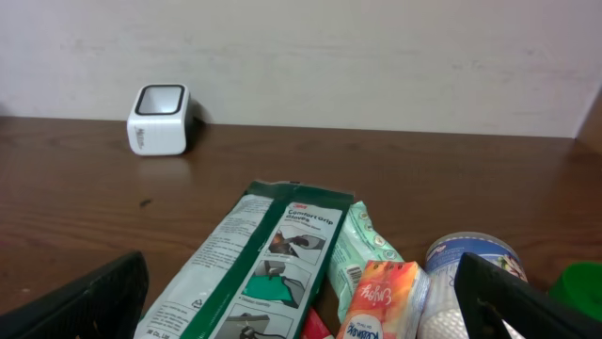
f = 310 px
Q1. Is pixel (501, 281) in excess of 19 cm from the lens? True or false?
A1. false

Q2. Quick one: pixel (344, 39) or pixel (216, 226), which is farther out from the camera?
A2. pixel (344, 39)

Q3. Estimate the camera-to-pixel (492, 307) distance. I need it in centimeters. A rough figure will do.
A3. approximately 8 cm

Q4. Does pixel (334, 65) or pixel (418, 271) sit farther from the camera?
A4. pixel (334, 65)

